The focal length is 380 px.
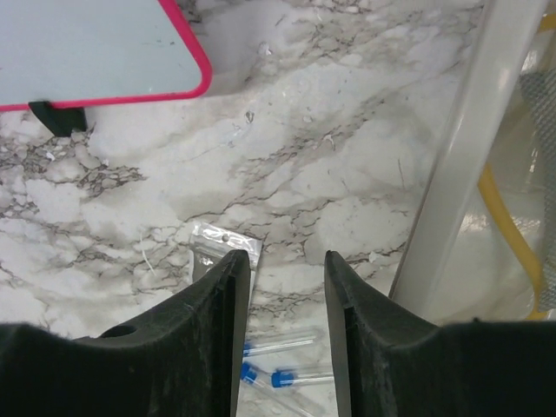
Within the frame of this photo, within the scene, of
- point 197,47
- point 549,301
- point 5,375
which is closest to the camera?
point 5,375

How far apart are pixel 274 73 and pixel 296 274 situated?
14.9 cm

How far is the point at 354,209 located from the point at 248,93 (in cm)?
10.9

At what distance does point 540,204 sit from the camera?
0.223 metres

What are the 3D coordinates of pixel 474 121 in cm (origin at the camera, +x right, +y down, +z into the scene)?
(5.2, -2.3, 9.7)

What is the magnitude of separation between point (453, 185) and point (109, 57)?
20.1cm

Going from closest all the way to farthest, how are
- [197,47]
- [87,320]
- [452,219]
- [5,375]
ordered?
[5,375]
[452,219]
[197,47]
[87,320]

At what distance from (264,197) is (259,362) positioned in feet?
0.504

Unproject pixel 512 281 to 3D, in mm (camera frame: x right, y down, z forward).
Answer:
(157, 49, 241)

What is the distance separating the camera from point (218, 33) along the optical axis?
25.4cm

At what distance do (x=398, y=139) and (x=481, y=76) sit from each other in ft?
0.495

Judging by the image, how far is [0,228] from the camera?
37.3 cm

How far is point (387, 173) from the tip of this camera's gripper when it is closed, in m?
0.131

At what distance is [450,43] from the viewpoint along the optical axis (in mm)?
216

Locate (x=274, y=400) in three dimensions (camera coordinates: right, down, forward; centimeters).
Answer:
(-0.3, 17.6, 34.2)

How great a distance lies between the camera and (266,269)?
0.301 meters

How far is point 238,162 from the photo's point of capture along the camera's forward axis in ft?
0.918

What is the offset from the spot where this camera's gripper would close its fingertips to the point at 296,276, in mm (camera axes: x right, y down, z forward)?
(12, 34, 146)

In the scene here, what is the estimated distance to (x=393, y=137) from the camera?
0.793 feet

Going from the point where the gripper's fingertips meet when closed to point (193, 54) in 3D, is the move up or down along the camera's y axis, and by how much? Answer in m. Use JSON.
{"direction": "up", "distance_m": 0.103}

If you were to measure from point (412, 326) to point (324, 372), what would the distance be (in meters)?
0.269

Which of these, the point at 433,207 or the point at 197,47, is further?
the point at 197,47

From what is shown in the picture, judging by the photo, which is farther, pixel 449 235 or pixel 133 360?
pixel 449 235

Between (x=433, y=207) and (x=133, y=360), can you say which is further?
(x=433, y=207)

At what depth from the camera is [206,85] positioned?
0.745 ft

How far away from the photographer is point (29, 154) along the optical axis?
0.335 meters

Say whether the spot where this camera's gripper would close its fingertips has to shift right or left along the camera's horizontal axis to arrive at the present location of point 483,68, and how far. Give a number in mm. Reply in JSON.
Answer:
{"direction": "right", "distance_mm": 49}
